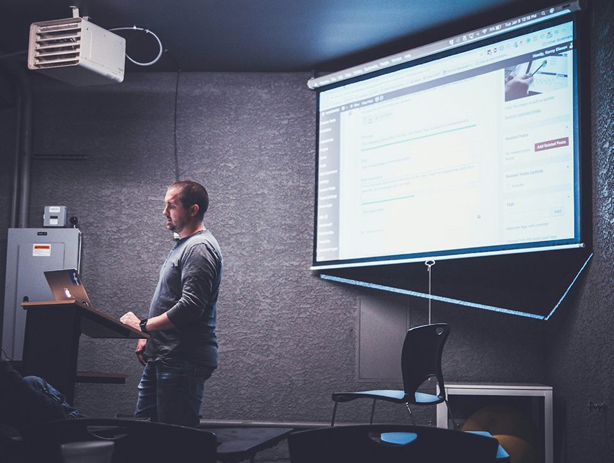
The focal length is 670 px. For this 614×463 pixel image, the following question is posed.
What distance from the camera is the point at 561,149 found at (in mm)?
3223

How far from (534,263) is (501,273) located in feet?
0.86

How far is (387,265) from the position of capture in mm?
3986

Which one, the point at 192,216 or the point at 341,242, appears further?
the point at 341,242

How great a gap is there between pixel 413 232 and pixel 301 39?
140 cm

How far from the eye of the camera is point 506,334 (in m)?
4.08

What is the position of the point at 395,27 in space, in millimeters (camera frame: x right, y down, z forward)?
(530, -1225, 3990)

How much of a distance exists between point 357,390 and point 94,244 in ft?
6.71

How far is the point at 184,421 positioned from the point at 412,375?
1109 mm

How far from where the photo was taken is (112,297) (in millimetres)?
4551

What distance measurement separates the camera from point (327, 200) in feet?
14.2

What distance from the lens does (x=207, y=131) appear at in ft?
15.2

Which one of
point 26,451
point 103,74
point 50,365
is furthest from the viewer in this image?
point 103,74

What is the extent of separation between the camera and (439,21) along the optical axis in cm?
391

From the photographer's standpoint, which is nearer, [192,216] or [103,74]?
[192,216]

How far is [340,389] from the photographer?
430cm

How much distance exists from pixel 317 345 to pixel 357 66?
5.95 feet

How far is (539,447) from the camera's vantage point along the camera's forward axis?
11.6 feet

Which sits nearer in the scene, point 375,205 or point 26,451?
point 26,451

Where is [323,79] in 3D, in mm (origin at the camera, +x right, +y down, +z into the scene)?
(112, -1002, 4391)

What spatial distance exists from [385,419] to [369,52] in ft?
7.76

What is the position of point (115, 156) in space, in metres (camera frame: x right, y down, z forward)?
(-1.35, -0.52, 4.67)

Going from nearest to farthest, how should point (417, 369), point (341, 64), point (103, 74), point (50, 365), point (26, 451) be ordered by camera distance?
point (26, 451)
point (50, 365)
point (417, 369)
point (103, 74)
point (341, 64)
